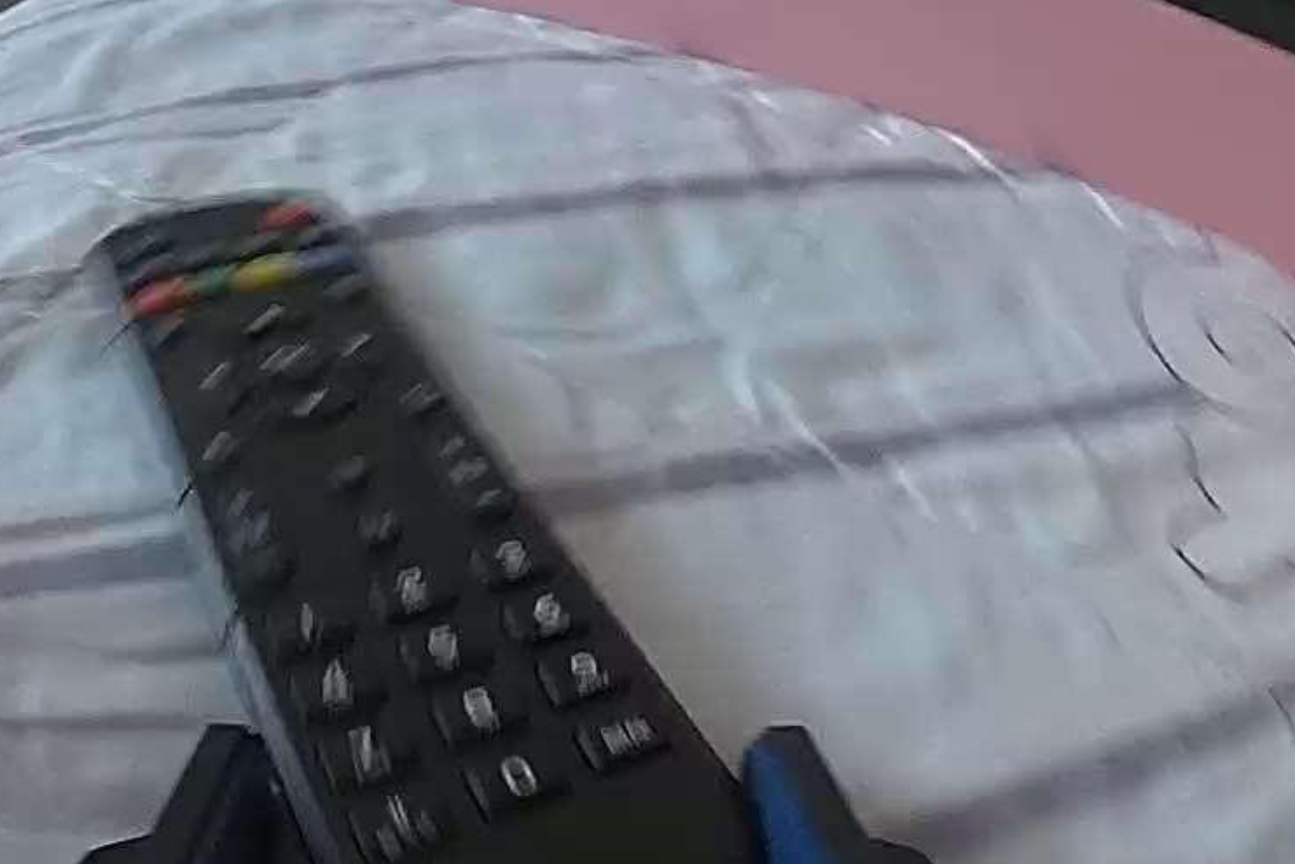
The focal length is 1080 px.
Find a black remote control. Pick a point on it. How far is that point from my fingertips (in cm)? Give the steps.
Where the fingertips would meet: pixel (507, 780), depth ≈ 12.9 cm
Black remote control: pixel (523, 835), depth ≈ 10.5 cm
Ahead = object depth - fingertip depth = 10.5 - 12.9 = -2.4 cm
Right of the fingertips ≈ 0.1 cm
Down from the fingertips ≈ -0.1 cm
Straight-line distance = √(ahead² + right² + down²) = √((-2.4)² + 0.1² + (-0.1)²) = 2.4 cm
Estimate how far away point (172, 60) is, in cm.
24.2
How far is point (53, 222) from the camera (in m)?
0.198
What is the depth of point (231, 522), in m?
0.134
